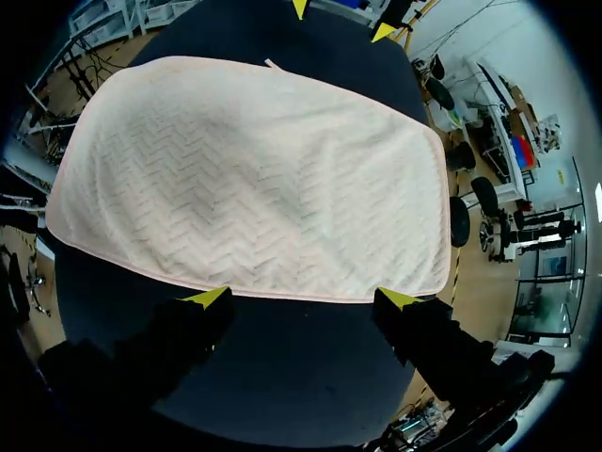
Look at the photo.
The surface at column 316, row 319 vs the surface at column 374, row 110: is the first one nearer the camera? Answer yes or no. Answer: yes
How far are the surface at column 160, row 286 and the towel at column 255, row 180 from each other? Round it. Write numbers in words. Answer: eighteen centimetres
What is the depth value of the towel at column 255, row 180? Round it. Write numbers in words. Answer: twenty-three centimetres
Let me know the depth of the surface at column 441, row 228. Round it. Write numbers in words. Answer: thirty centimetres
What's the distance from my viewpoint to the surface at column 278, row 315? Round it. Write numbers in words. Answer: twenty-two centimetres
Check which of the surface at column 160, row 286 and the surface at column 276, row 77 is farther from the camera. Answer: the surface at column 276, row 77
Distance of the surface at column 278, row 315 relative to the surface at column 206, row 299? Round it. Write numbers in words. Answer: fifteen centimetres
